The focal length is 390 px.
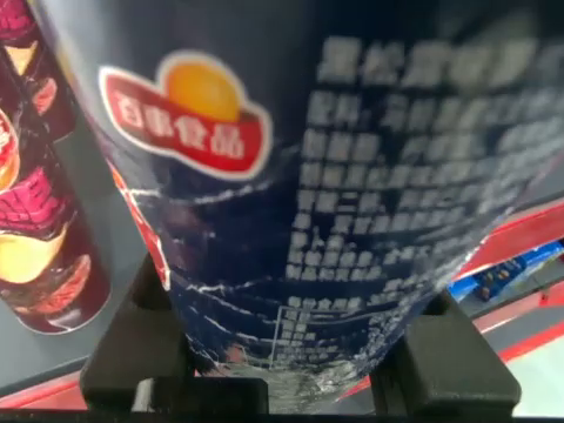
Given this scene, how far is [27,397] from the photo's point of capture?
214 millimetres

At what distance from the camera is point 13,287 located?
0.191 metres

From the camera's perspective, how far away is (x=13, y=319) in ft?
0.777

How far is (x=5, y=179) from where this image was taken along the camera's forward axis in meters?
0.149
